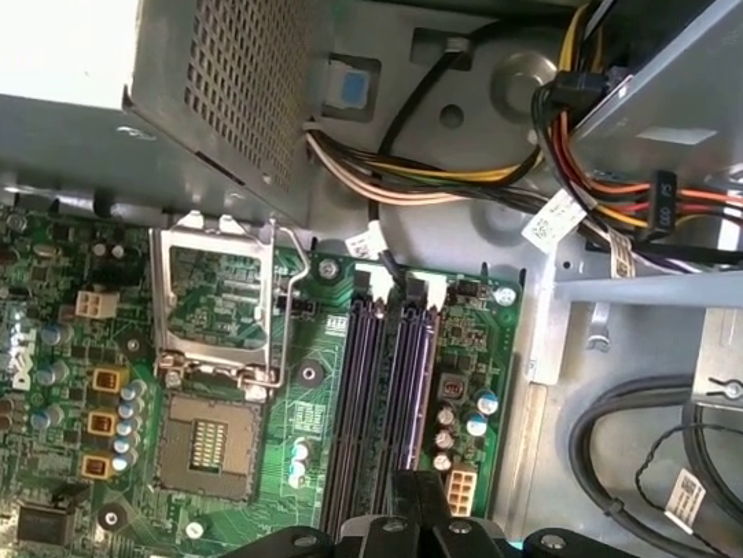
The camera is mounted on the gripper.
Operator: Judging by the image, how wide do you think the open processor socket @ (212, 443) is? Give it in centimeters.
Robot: Something like 4.0cm.
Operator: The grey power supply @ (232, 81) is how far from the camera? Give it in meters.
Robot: Maybe 0.120m.
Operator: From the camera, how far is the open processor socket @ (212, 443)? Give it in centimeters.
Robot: Its depth is about 22.4cm.
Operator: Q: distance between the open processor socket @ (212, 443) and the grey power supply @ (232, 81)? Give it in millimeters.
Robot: That's roughly 152mm.
